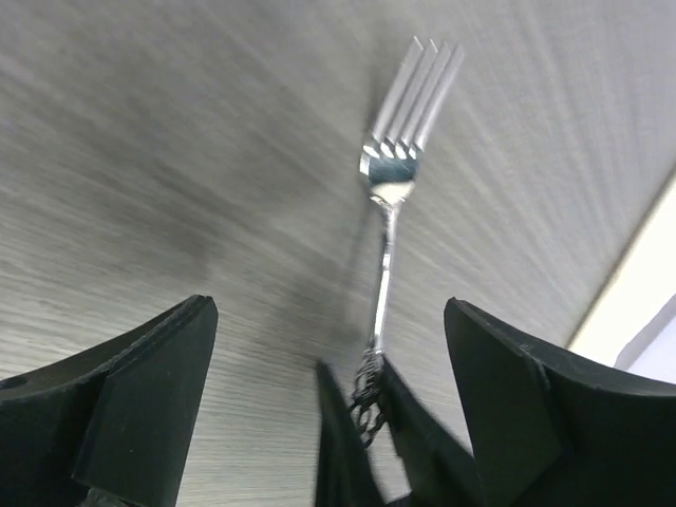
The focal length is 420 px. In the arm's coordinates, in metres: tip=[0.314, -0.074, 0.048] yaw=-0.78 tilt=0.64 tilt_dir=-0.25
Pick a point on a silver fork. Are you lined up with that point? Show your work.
Silver fork: pixel (395, 143)
Going straight down, the gripper lands at: (281, 257)
Error right in the picture ≈ 0.056 m
Error up in the picture ≈ 0.040 m
Picture right, in the arm's axes = (cos(yaw), sin(yaw)) = (cos(-0.78), sin(-0.78)) = (0.711, -0.703)
Picture up, in the arm's axes = (-sin(yaw), cos(yaw)) = (0.703, 0.711)
Move = error right · picture right + error up · picture up = 0.056 · (0.711, -0.703) + 0.040 · (0.703, 0.711) = (0.068, -0.011) m
Target = tip + move = (0.314, -0.074) + (0.068, -0.011) = (0.382, -0.085) m
Distance to move = √(0.068² + (-0.011)²) = 0.069 m
Lined up (within 0.02 m)? 0.069 ≥ 0.02, so no
